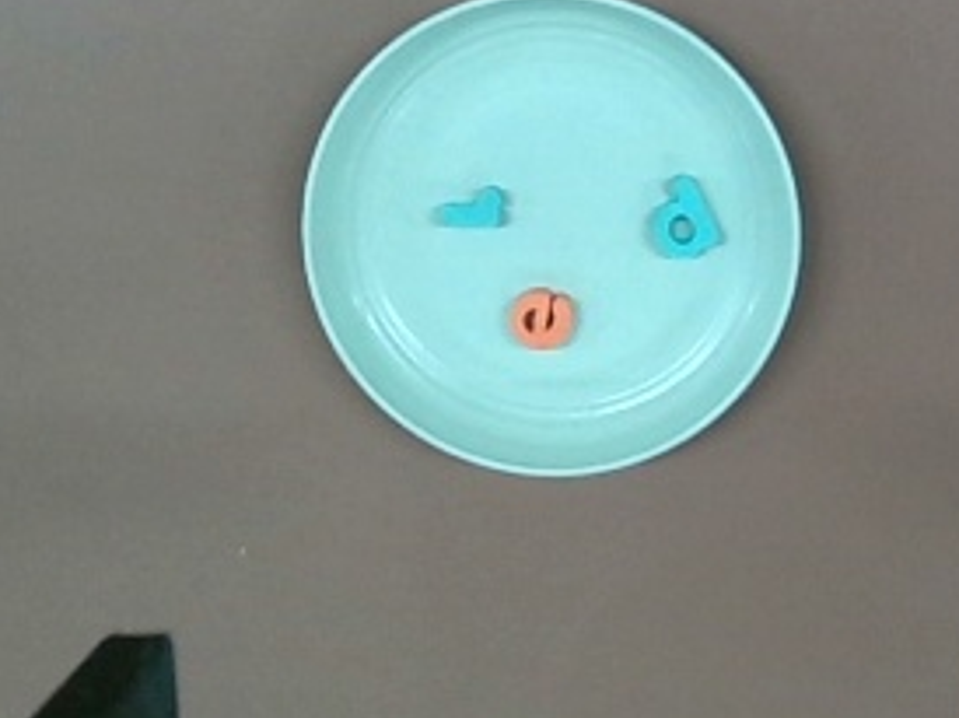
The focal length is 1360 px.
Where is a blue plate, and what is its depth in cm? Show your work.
Pixel: (547, 148)
Edges: (302, 232), (799, 232)
Size in the image = 799 − 302 = 497 px
Actual size ≈ 19.9 cm
Depth = focal length × actual size ÷ size in the image = 1360 × 19.9 ÷ 497 = 54.5 cm
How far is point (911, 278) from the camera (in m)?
0.564
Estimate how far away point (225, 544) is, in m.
0.593
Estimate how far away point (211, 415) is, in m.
0.583
